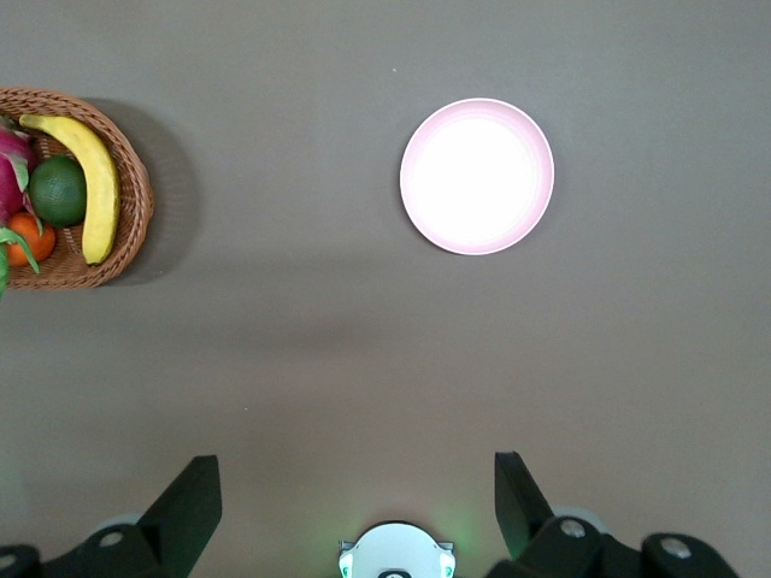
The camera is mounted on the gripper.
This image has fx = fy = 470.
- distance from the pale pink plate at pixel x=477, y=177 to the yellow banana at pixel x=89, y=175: 487 mm
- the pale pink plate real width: 199 mm
